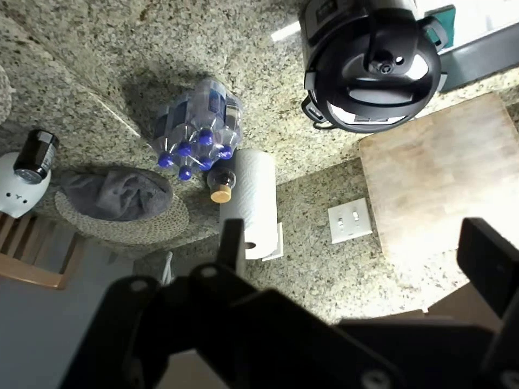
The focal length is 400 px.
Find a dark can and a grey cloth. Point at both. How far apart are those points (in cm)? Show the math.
Dark can: pixel (31, 166), depth ≈ 85.2 cm
Grey cloth: pixel (125, 195), depth ≈ 104.2 cm
Gap in the image plane ≈ 14.0 cm
Depth gap = 104.2 − 85.2 = 19.0 cm
Total distance = √(gap in the image plane² + depth gap²) = √(14.0² + 19.0²) = 23.6 cm
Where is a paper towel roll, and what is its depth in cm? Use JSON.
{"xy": [252, 206], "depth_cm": 106.7}
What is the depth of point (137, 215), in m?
1.10
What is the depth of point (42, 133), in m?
0.90
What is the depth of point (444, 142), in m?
1.03
